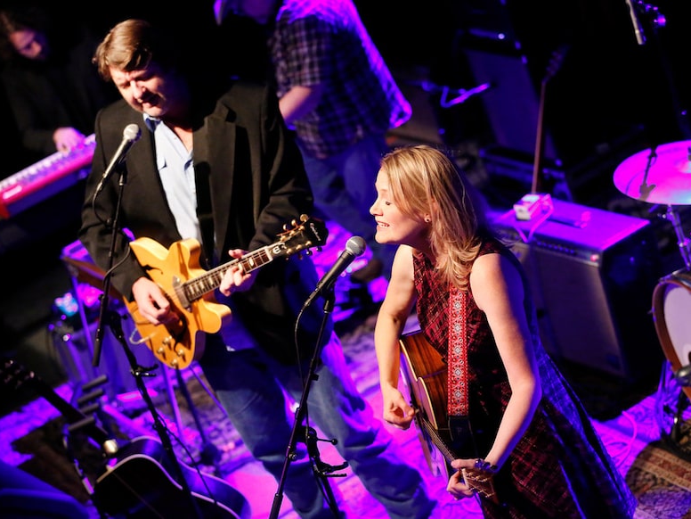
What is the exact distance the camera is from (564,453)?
2.73 metres

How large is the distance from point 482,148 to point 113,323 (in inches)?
180

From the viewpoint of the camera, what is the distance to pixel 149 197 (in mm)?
3477

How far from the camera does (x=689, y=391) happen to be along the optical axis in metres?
3.89

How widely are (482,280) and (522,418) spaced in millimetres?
440

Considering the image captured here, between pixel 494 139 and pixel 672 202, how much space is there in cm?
412

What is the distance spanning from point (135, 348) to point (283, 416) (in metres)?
2.09

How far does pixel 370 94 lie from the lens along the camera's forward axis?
15.5 ft

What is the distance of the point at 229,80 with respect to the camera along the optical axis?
3366mm

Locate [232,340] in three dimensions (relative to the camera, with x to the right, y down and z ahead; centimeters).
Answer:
(-47, 33, 342)

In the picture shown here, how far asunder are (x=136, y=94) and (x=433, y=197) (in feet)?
4.31

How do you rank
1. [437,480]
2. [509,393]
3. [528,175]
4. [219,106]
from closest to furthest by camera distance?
[509,393] < [219,106] < [437,480] < [528,175]

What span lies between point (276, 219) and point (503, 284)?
1.02 metres

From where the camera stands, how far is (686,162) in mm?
3558

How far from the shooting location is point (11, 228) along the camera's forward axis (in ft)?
16.9

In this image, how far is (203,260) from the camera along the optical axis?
344 cm

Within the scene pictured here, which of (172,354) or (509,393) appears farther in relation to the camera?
(172,354)

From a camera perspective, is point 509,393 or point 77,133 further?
point 77,133

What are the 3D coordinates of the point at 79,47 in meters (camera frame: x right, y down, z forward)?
(-2.01, -1.60, 6.27)

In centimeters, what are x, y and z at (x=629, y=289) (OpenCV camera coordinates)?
(151, 16, 442)

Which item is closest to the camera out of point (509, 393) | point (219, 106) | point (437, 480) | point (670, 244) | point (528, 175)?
point (509, 393)

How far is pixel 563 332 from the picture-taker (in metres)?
4.77

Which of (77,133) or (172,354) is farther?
(77,133)
